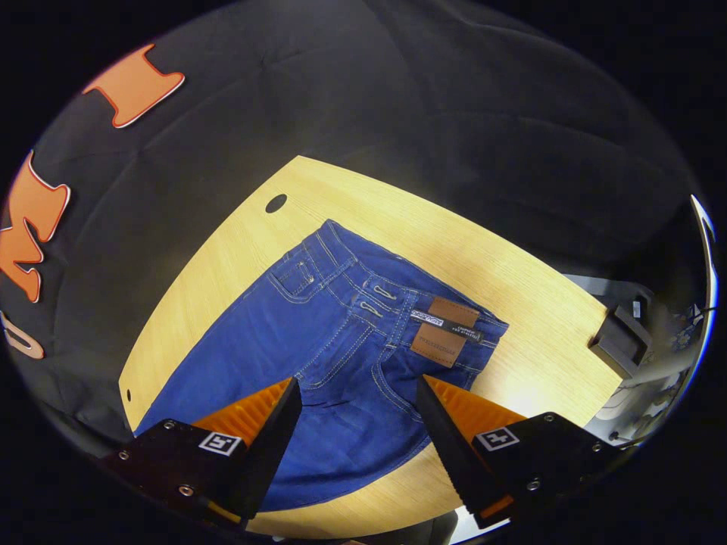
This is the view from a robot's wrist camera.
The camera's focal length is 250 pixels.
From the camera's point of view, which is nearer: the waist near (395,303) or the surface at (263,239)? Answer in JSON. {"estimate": "waist near (395,303)"}
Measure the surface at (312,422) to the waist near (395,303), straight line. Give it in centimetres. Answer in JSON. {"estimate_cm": 17}
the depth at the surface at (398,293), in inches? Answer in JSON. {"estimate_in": 9}
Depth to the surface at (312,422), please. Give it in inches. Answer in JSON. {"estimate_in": 8}
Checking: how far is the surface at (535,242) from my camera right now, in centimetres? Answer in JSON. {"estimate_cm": 70}
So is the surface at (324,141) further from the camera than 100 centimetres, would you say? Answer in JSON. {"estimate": false}
